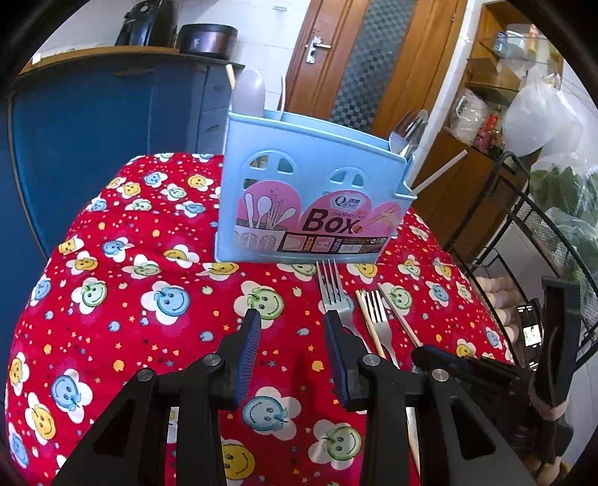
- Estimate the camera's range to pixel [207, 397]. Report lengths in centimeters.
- 5.8 cm.
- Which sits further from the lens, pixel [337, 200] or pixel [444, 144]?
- Pixel [444, 144].
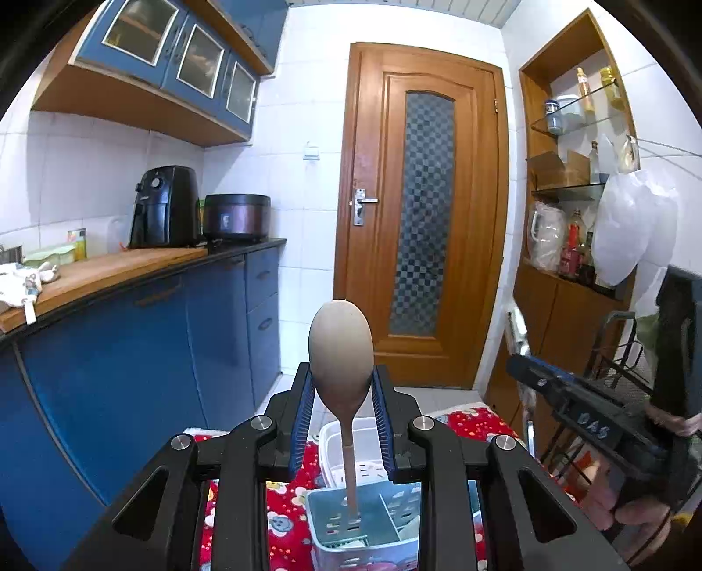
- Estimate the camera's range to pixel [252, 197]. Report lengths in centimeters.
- 101.3 cm.
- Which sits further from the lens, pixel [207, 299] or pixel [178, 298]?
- Pixel [207, 299].
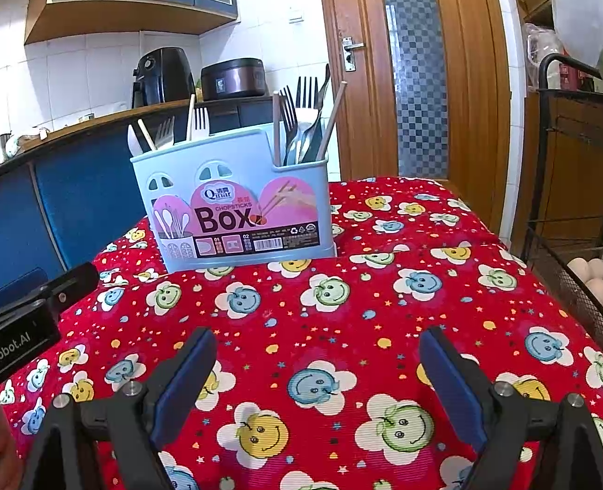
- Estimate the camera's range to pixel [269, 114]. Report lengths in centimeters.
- 128.9 cm.
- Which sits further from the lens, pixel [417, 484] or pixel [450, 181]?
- Pixel [450, 181].
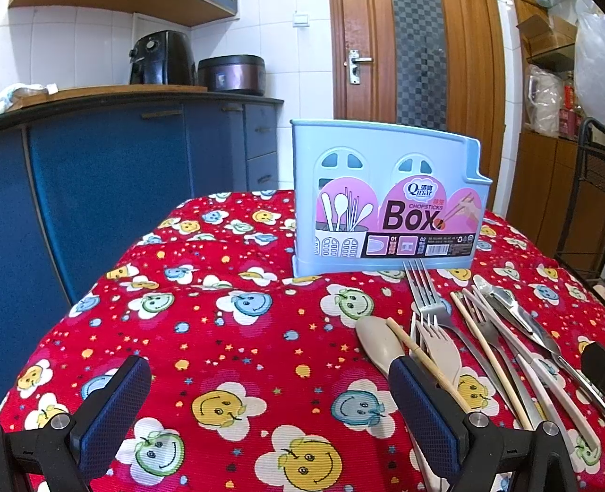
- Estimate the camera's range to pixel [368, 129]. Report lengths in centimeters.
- 20.4 cm.
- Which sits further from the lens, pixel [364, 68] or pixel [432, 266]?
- Pixel [364, 68].
